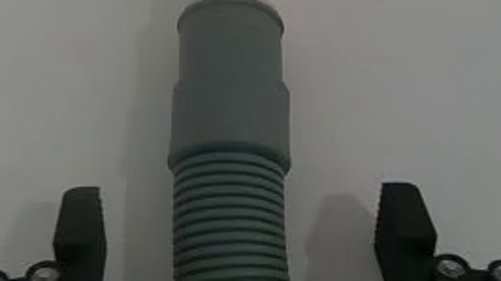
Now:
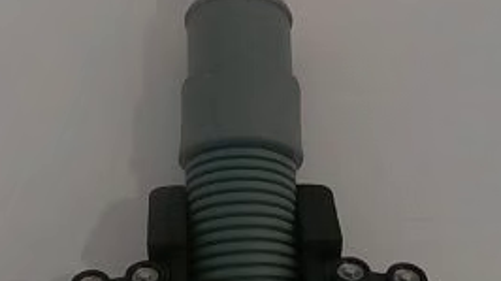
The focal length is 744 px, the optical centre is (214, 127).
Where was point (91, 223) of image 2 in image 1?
hidden
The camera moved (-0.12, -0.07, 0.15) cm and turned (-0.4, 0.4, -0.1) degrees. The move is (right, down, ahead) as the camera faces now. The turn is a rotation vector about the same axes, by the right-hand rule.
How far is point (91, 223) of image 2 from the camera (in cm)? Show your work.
Same point in image 1: hidden, so can't triangulate
Estimated depth ≈ 17.0 cm
